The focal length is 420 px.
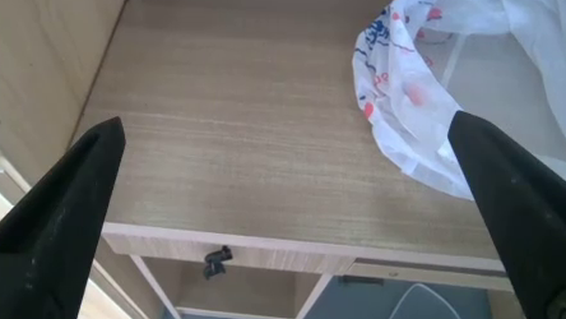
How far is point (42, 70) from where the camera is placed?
1.166 feet

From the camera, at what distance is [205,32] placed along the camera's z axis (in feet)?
1.72

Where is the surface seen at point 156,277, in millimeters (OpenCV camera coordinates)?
(-209, 198, 685)

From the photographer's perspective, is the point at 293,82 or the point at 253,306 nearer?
the point at 293,82

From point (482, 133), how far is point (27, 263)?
111mm

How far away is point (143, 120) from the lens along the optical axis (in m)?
0.45

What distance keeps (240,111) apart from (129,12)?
21.8cm

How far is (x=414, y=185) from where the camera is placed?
0.44 meters

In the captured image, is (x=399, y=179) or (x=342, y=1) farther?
(x=342, y=1)

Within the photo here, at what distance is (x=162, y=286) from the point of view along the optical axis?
0.75 meters

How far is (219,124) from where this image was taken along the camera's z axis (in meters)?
0.45

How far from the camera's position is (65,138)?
1.362ft

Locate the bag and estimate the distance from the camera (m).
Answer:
[501,61], 0.540 m

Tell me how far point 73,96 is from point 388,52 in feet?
1.11

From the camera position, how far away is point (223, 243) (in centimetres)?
40.4

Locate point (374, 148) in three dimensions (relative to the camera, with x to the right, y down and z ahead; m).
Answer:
(0.099, -0.011, 0.460)

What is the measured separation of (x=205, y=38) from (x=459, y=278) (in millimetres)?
427

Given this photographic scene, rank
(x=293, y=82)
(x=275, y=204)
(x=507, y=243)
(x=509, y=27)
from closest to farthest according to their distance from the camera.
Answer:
(x=507, y=243), (x=275, y=204), (x=293, y=82), (x=509, y=27)
